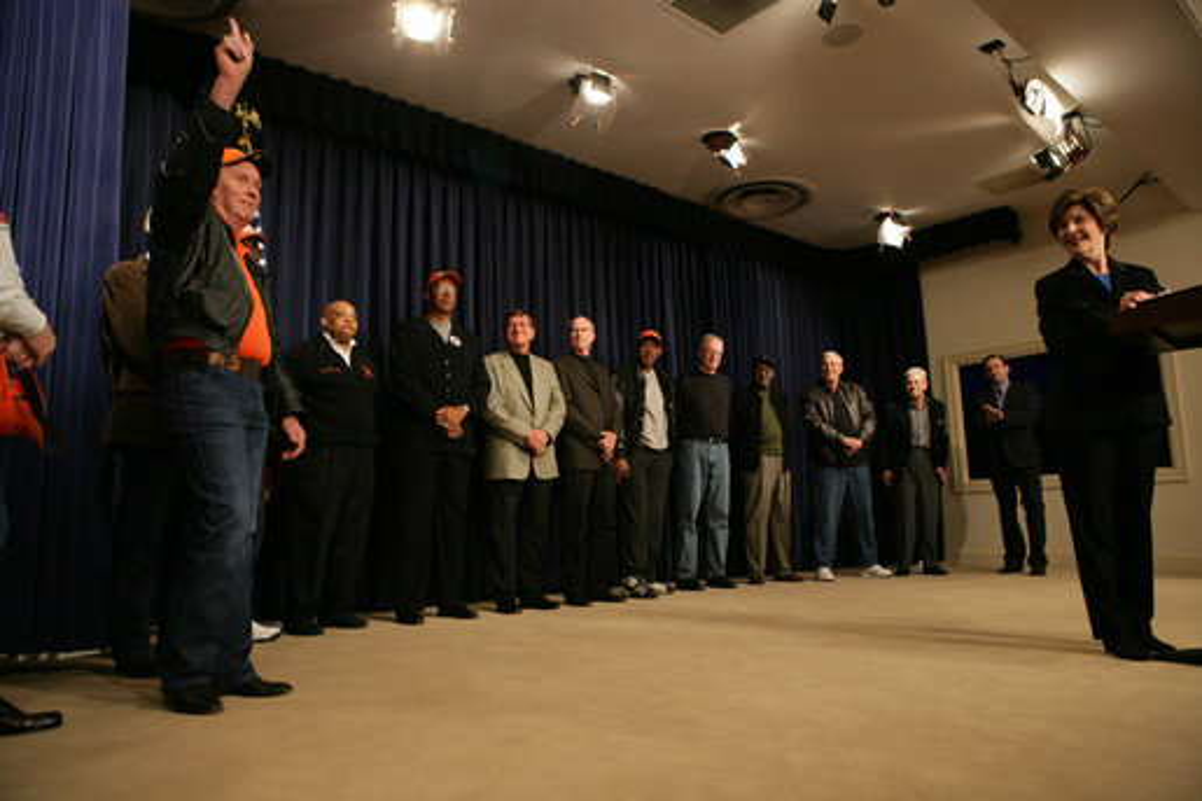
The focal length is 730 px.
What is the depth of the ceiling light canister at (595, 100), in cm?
406.6
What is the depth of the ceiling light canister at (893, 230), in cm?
621.1
